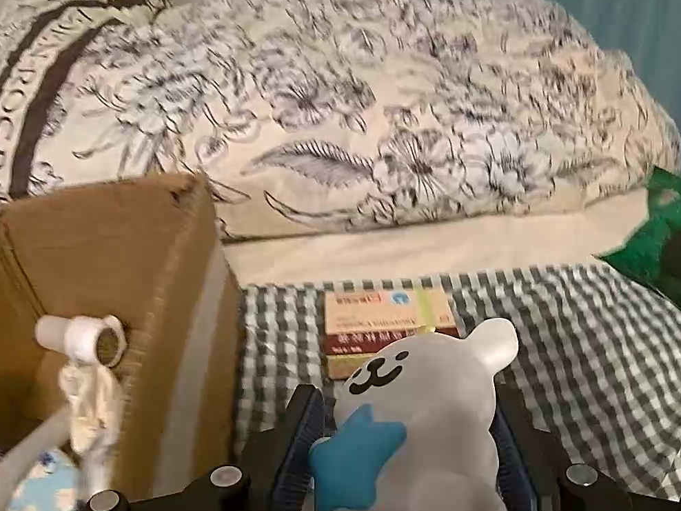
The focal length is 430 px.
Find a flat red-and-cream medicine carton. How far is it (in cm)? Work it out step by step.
Position in the image: (391, 319)
Endpoints: (322, 336), (456, 325)
Size in pixels = √((456 - 322)² + (336 - 325)²) = 134 px
Actual size ≈ 10.5 cm
Depth = focal length × actual size / size in pixels = 430 × 10.5 / 134 = 33.7 cm
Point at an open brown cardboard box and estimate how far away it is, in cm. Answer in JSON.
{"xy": [94, 298], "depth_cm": 30.2}
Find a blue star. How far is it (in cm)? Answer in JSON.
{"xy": [353, 467], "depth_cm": 9.0}
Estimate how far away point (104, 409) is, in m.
0.234
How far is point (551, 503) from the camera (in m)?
0.070
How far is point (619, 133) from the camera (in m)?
0.536
